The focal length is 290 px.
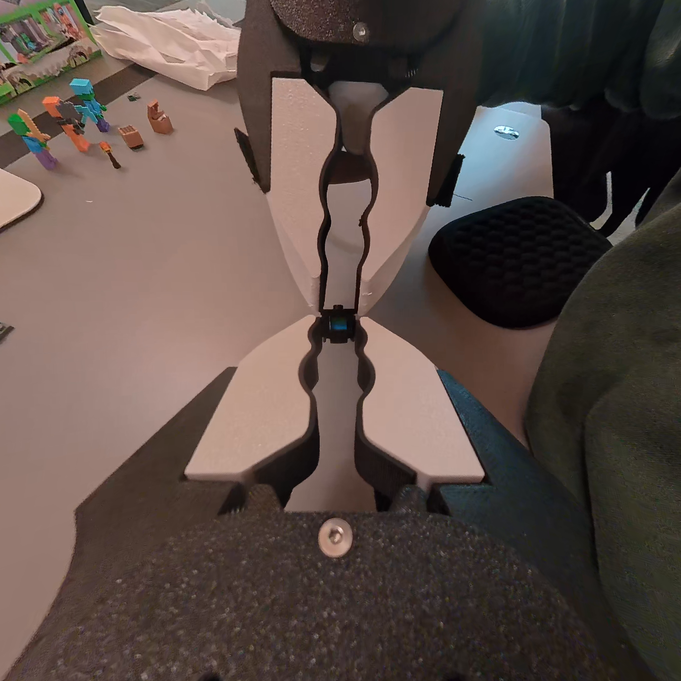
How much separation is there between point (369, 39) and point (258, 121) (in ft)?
0.16

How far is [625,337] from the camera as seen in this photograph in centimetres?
17.5

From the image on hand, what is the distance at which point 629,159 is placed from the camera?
0.70m

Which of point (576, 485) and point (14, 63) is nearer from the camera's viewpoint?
point (576, 485)

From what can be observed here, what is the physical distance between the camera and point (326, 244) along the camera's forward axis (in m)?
0.28

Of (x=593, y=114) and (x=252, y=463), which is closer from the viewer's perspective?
(x=252, y=463)

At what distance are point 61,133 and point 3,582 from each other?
1.416 ft

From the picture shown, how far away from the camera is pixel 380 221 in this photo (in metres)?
0.12

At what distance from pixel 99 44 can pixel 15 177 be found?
12.24 inches

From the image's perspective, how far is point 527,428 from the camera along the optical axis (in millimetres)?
201

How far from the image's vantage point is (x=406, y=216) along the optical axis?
120mm

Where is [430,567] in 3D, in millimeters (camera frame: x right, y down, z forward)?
(14, 36, 46)

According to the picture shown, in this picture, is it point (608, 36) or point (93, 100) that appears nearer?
point (608, 36)

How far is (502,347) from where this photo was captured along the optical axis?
237mm

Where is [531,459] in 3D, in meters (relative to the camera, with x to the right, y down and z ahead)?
(0.045, 0.028, 0.068)

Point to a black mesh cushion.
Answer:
(516, 258)

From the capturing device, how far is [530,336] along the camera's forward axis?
24.5cm

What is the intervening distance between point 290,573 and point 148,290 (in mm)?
254

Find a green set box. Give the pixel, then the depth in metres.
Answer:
(33, 48), 0.356 metres
